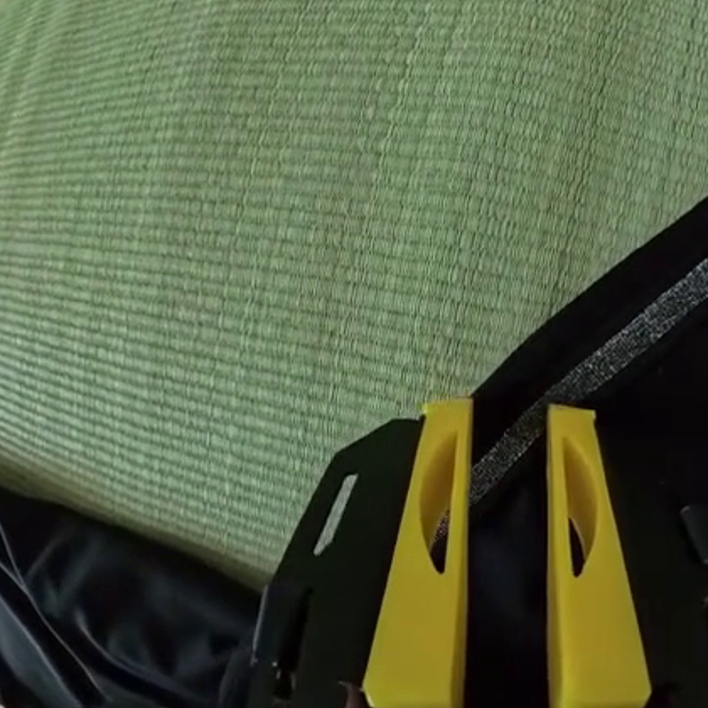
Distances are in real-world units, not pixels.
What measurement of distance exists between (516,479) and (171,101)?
242 millimetres

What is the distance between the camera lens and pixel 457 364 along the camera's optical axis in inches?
6.96

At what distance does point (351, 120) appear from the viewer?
191 millimetres

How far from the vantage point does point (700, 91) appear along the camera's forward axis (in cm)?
14.2

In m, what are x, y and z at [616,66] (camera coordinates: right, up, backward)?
(0.094, 0.121, -0.153)

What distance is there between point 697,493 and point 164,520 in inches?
9.90

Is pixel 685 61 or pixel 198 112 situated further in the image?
pixel 198 112

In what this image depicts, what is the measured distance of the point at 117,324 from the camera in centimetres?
23.7

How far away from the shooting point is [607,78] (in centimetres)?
15.4

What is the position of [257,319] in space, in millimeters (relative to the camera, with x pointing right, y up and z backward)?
(-42, 15, -207)

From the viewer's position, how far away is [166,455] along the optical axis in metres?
0.230

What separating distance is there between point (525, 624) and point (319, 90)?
240 millimetres

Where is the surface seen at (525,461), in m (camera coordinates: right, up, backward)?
(0.062, -0.039, -0.164)

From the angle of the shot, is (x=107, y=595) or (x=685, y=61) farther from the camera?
(x=107, y=595)

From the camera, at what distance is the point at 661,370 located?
14.8 cm

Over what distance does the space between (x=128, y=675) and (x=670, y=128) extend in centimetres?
37.4

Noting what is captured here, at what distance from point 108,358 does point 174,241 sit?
70mm

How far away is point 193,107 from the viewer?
21.9 centimetres

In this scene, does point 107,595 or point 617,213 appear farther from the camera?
point 107,595

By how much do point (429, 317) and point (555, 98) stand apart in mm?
101

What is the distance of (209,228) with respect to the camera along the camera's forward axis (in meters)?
0.215
